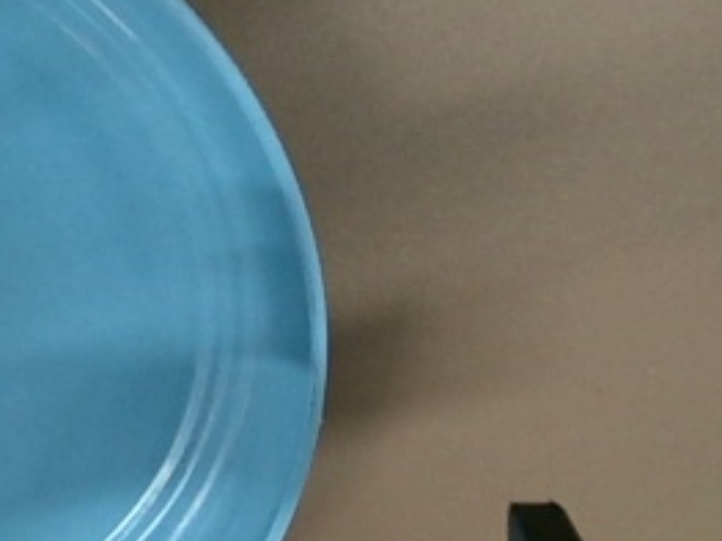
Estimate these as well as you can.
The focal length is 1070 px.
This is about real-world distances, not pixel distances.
Between the point at (x=531, y=133) and the point at (x=155, y=163), the distance is 7.7 cm.
From the viewpoint of this photo, the point at (x=531, y=133) is 21.9 cm away.
The distance from the point at (x=152, y=240) to the point at (x=119, y=506) is 5.8 cm.
The Euclidean distance from the point at (x=717, y=119) to the point at (x=506, y=182) measures 4.7 cm.
The range from the camera to the point at (x=119, y=506) is 22.3 cm.
Looking through the camera, the point at (x=152, y=240) is about 20.4 cm away.
